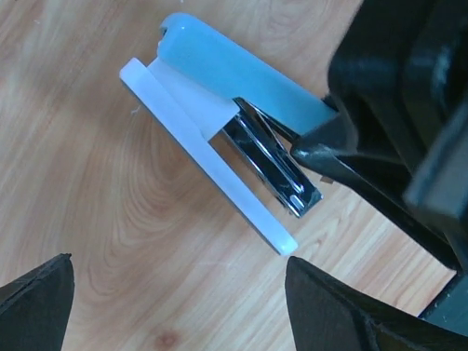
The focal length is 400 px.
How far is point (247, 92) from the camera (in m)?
0.156
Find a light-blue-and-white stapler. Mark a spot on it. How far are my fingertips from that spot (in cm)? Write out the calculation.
Where the fingertips would meet: at (178, 265), depth ≈ 14.9 cm
Light-blue-and-white stapler: at (211, 92), depth ≈ 15.8 cm
Forward = object depth − fingertip depth = 15.8 − 14.9 = 0.9 cm
Right of the fingertips ≈ 1.3 cm
Down from the fingertips ≈ -6.7 cm
Total distance = √(forward² + right² + down²) = √(0.9² + 1.3² + (-6.7)²) = 6.9 cm
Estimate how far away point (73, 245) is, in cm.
20.7
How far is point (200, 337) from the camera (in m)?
0.227
